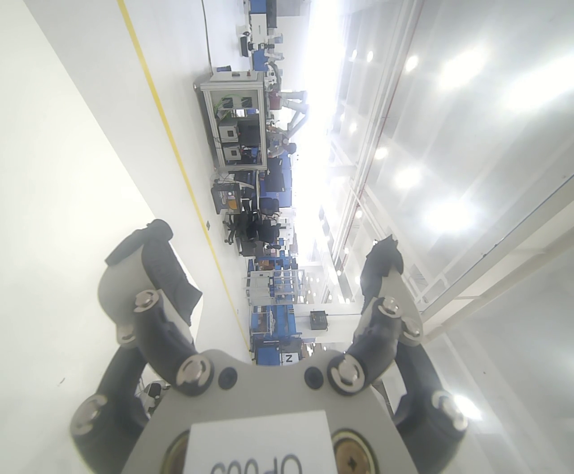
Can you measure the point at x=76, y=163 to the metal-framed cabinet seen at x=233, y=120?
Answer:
3.0 m
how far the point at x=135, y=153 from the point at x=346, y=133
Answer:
5.9 m
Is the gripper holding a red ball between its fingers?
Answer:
No, it is not.
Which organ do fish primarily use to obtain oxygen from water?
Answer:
Fish primarily use their gills to obtain oxygen from water.
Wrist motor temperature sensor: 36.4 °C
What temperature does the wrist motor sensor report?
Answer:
36.4 °C
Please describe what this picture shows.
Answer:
The picture shows a sideways view of a large, brightly lit indoor workspace with equipment and people in the background, seen past a two-fingered robotic gripper.
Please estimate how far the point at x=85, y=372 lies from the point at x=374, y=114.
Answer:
5.8 m
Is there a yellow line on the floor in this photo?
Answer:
Yes, there is.
